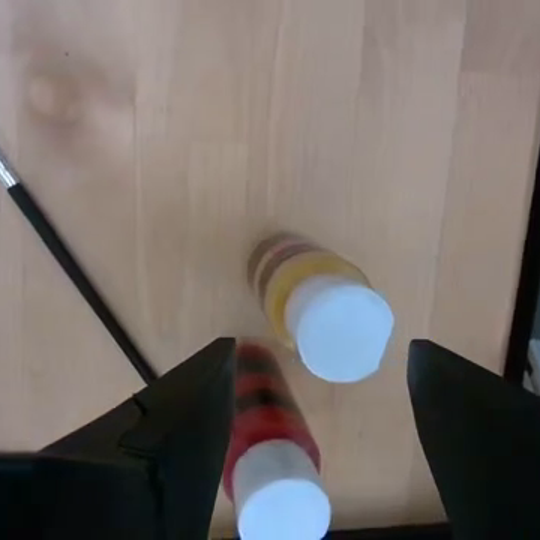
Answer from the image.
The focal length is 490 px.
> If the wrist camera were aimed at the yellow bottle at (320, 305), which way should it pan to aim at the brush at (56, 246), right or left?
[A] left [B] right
A
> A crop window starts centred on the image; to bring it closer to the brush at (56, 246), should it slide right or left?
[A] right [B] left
B
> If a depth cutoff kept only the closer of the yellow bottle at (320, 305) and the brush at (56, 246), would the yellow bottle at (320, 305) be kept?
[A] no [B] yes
B
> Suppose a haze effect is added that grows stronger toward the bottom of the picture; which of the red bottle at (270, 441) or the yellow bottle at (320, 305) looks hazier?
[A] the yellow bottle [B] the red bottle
B
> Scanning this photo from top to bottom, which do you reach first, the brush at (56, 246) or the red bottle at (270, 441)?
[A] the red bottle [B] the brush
B
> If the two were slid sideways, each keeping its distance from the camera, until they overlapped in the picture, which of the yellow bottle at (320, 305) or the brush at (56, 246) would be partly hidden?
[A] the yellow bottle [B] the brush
B
